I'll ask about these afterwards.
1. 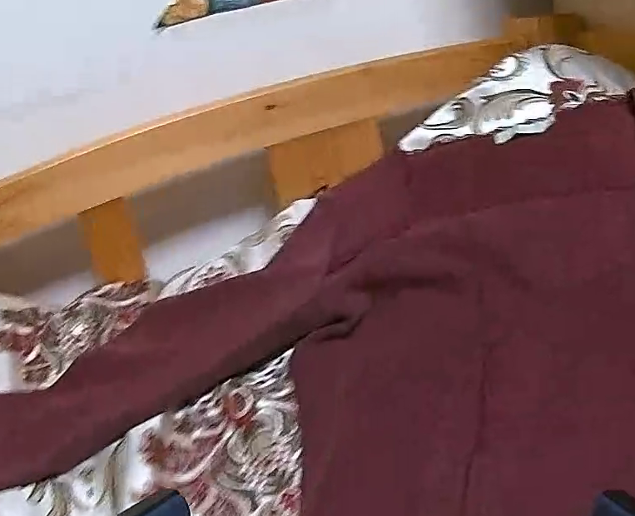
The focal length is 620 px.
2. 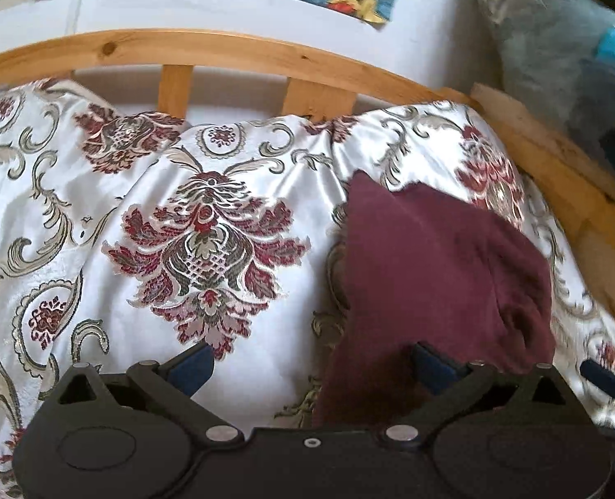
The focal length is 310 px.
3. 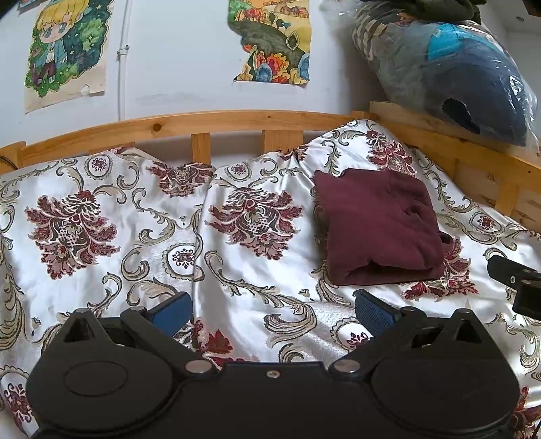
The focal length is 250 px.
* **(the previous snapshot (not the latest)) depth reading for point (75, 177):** 27.5 centimetres.
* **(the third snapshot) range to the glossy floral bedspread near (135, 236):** 37.0 centimetres.
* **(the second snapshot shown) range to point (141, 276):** 21.4 centimetres.
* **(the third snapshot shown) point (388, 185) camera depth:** 44.2 centimetres.
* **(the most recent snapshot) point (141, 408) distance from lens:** 4.0 centimetres.
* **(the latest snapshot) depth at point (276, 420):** 4.2 centimetres.
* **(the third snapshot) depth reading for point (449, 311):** 25.5 centimetres.
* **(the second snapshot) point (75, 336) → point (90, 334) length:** 1.2 centimetres.
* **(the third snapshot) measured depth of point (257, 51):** 58.4 centimetres.
